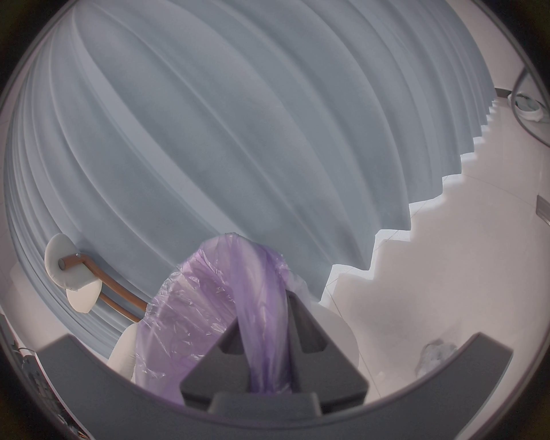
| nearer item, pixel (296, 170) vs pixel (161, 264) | Pixel (296, 170). |
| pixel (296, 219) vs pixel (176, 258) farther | Pixel (296, 219). |
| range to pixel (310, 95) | 23.8 centimetres. |
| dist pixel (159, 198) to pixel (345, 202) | 42.8 centimetres. |
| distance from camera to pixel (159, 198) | 29.9 centimetres. |
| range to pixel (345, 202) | 29.8 centimetres. |
